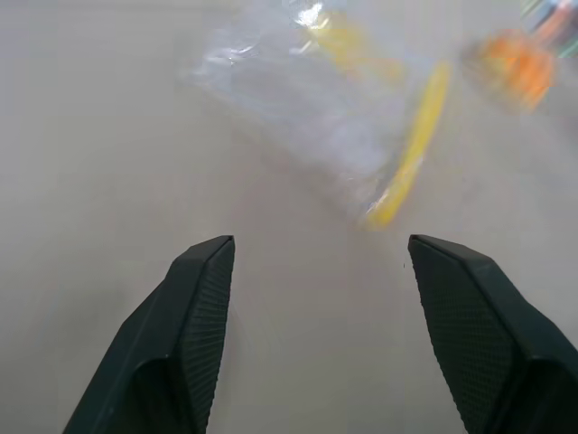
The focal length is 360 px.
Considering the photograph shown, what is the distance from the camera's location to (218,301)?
0.080 meters

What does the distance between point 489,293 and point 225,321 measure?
0.058 meters

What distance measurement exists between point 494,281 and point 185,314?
2.32 inches

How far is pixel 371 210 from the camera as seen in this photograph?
214mm

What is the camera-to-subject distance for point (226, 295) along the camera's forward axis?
0.089 m

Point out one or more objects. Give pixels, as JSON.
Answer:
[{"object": "bag", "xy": [333, 117]}]

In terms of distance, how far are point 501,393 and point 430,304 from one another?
29mm

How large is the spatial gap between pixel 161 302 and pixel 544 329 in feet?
0.221

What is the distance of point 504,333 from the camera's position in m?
0.060

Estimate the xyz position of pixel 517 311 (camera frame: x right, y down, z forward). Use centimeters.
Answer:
(4.0, 1.6, 6.2)

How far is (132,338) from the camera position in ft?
0.199

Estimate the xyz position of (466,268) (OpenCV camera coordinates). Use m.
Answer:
(0.036, 0.010, 0.072)

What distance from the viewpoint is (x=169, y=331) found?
0.061 meters

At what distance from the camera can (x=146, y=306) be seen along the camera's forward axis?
66 mm

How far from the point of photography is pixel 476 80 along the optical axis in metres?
0.359
